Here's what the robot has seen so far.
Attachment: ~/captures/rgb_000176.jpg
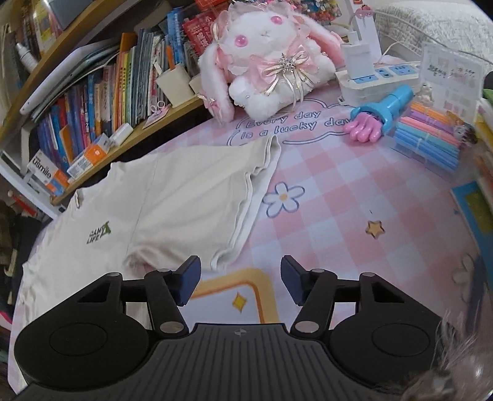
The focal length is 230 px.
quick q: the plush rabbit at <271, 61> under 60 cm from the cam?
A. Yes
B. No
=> A
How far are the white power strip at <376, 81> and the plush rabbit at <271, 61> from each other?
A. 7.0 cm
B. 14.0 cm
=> B
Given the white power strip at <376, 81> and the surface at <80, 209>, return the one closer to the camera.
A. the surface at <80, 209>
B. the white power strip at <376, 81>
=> B
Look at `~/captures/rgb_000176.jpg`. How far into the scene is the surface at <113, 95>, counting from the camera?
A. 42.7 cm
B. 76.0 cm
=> A
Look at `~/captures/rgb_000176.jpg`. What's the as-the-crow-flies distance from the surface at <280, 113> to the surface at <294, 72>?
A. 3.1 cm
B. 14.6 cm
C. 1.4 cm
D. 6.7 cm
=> D
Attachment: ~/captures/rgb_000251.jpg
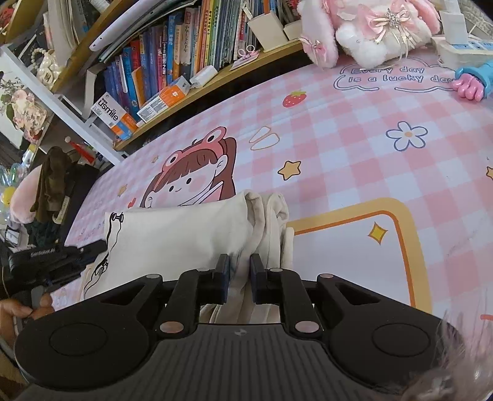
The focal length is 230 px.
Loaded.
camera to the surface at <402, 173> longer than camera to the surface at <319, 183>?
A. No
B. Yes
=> A
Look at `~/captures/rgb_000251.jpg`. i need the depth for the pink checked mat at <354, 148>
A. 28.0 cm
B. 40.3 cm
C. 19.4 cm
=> C
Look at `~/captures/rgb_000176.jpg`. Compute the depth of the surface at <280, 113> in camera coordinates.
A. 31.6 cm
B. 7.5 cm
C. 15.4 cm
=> A
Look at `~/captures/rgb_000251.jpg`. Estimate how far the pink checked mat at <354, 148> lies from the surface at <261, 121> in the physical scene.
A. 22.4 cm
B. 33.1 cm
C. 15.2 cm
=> C
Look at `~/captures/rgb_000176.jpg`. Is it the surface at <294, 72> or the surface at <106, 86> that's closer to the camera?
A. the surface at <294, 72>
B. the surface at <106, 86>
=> A
